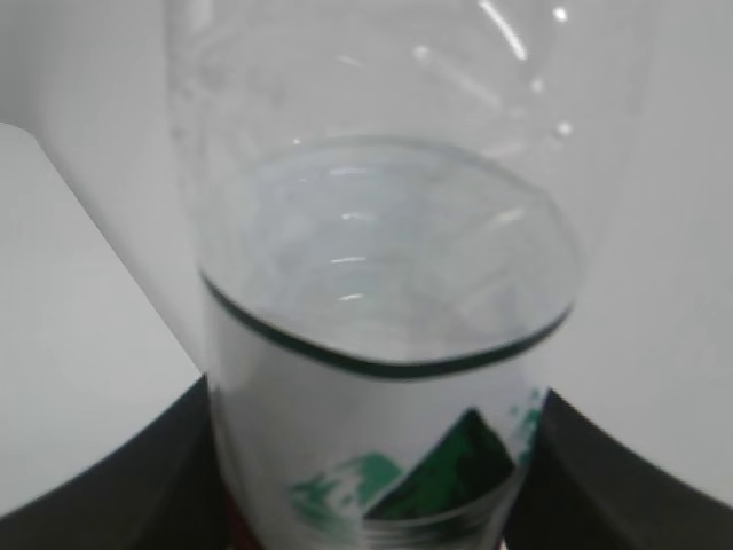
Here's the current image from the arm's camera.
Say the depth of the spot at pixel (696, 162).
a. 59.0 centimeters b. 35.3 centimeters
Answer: b. 35.3 centimeters
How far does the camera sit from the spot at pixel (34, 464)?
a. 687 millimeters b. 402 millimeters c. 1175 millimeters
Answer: b. 402 millimeters
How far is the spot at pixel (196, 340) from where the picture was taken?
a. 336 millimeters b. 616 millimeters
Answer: b. 616 millimeters
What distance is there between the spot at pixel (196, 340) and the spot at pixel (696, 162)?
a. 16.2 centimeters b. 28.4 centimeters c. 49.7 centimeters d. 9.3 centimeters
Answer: c. 49.7 centimeters
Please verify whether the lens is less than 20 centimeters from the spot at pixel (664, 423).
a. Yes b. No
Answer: b. No
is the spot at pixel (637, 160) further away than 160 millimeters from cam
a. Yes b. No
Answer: a. Yes
